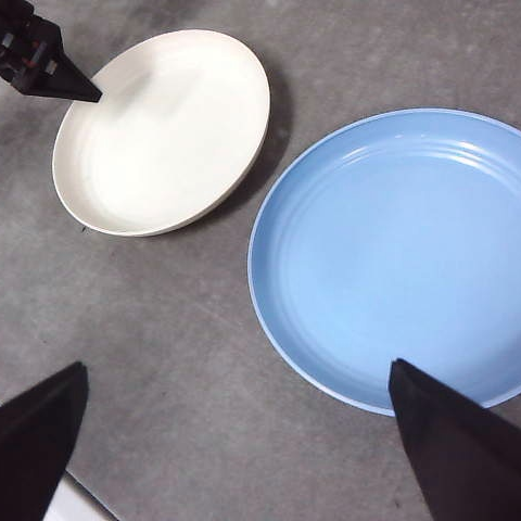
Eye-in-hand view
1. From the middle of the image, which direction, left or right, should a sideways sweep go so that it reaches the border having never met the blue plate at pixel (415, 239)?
left
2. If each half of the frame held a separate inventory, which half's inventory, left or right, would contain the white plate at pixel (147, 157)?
left
